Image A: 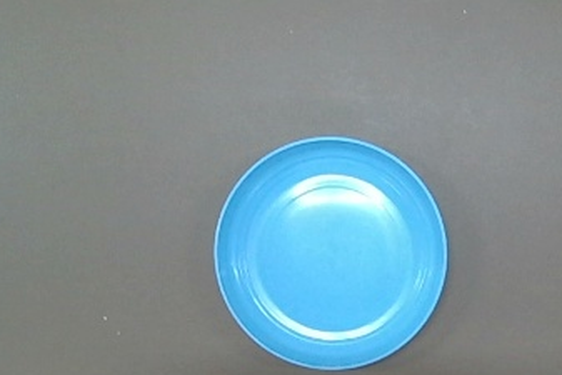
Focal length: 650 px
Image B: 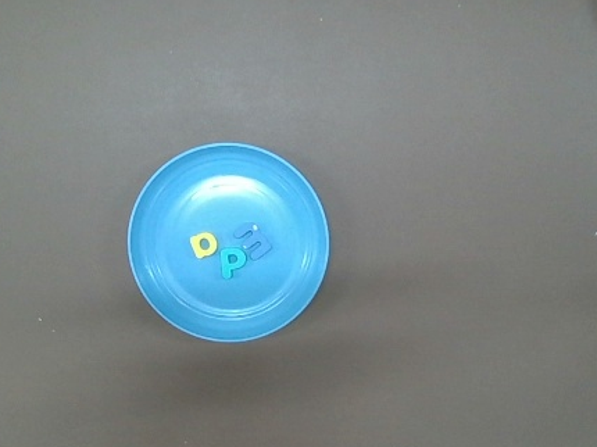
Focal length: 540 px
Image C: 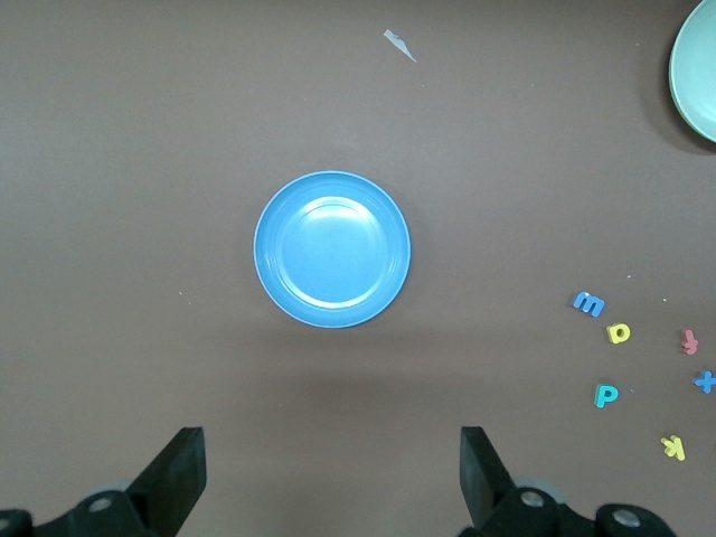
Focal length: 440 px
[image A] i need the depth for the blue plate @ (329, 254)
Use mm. 566 millimeters.
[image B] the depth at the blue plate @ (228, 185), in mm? 540 millimeters.
